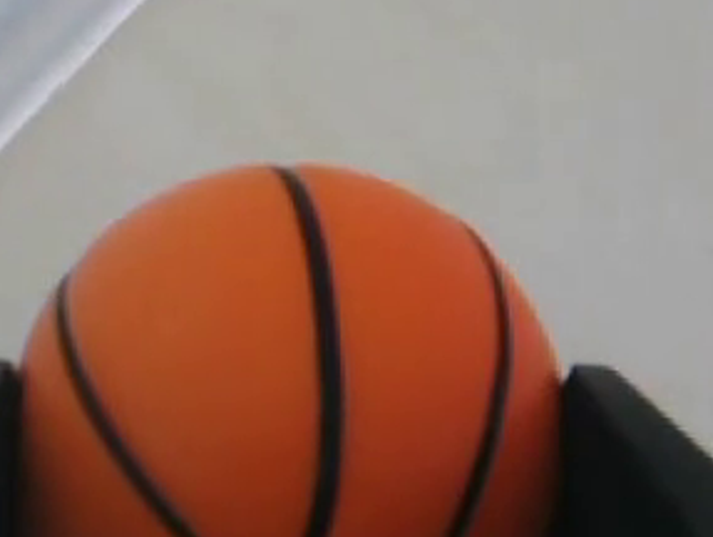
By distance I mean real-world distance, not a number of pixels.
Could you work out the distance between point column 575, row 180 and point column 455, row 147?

0.041 m.

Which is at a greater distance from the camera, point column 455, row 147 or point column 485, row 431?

Point column 455, row 147.

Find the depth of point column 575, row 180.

0.384 m.

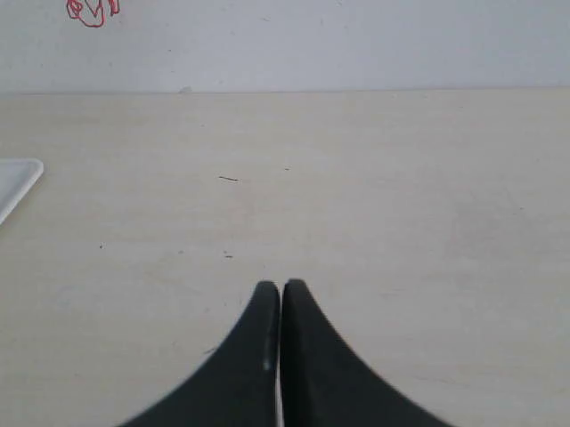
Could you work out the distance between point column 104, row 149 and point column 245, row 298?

0.317 m.

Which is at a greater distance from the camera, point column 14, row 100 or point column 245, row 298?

Point column 14, row 100.

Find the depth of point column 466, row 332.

0.311 m.

